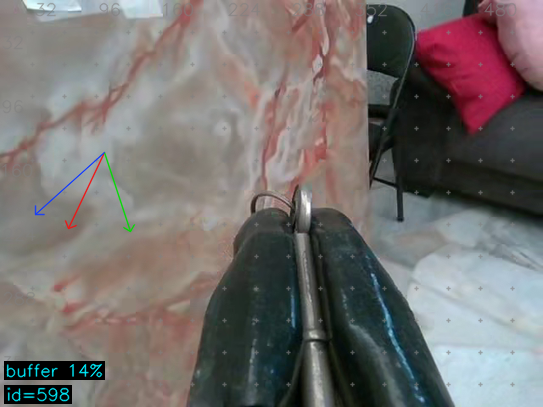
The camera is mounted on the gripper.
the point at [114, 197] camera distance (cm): 28.5
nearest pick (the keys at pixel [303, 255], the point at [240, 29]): keys at pixel [303, 255]
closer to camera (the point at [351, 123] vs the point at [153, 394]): point at [153, 394]
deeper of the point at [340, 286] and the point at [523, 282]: point at [523, 282]
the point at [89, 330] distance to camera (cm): 29.5
